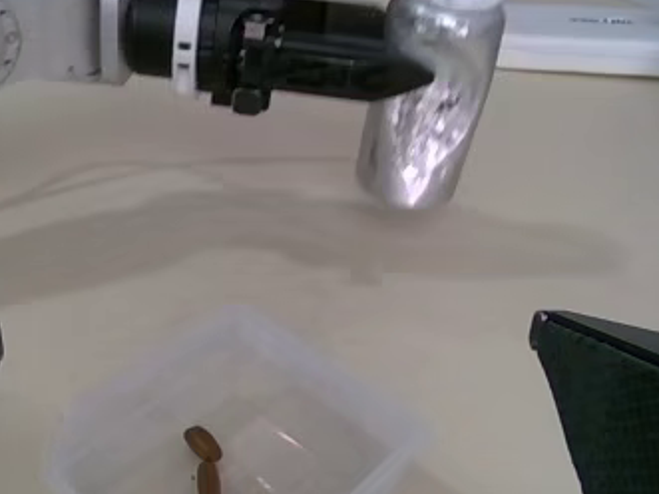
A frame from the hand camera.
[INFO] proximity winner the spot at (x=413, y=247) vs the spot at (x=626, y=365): the spot at (x=626, y=365)
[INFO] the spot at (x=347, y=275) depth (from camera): 16.7 inches
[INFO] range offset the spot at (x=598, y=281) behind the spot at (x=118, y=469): 5.8 inches
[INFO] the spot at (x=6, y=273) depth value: 15.4 inches
